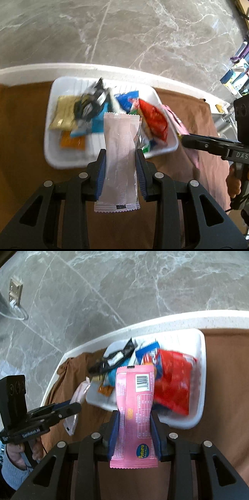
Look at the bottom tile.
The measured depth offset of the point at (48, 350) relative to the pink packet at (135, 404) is 41.2 cm.
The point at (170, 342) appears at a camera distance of 25.3 cm.
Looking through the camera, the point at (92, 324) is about 33.7 cm away.
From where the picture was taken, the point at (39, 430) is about 11.4 cm away.
